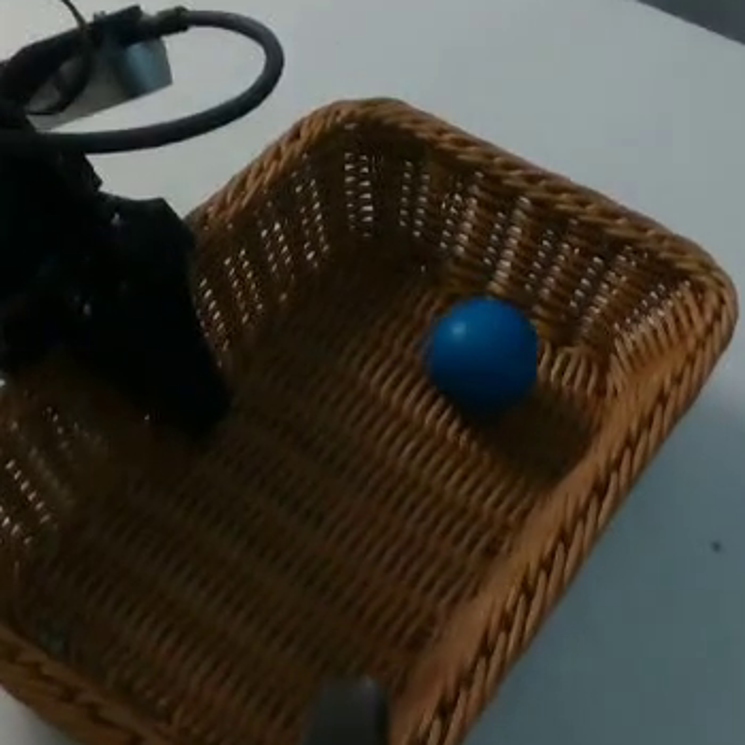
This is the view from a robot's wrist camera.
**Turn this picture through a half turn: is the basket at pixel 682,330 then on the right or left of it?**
Left.

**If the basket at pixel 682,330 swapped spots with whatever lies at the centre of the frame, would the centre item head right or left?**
Right.

